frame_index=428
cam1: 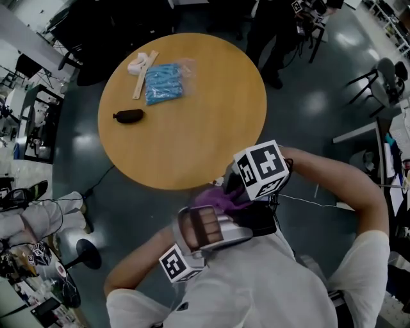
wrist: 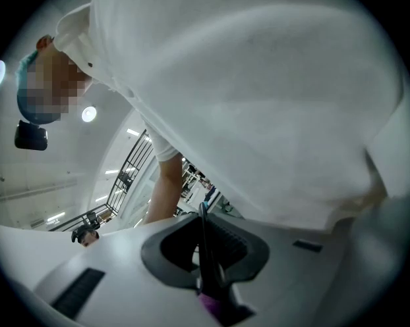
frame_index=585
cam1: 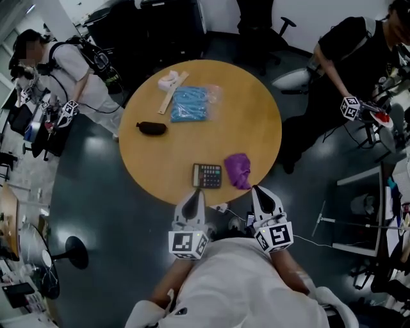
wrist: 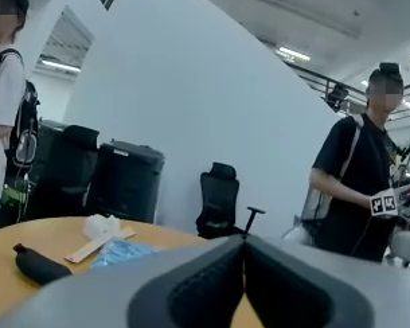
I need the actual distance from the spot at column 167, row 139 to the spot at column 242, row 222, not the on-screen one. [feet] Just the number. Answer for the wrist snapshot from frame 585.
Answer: 4.5
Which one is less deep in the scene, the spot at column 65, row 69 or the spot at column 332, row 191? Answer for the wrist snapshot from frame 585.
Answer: spot at column 332, row 191
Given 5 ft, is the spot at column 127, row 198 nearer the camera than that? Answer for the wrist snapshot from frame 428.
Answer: no
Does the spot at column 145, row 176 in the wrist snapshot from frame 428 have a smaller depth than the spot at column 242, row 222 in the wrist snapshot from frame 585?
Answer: no
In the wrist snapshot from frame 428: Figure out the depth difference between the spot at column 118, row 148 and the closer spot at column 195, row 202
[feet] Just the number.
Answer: 8.8
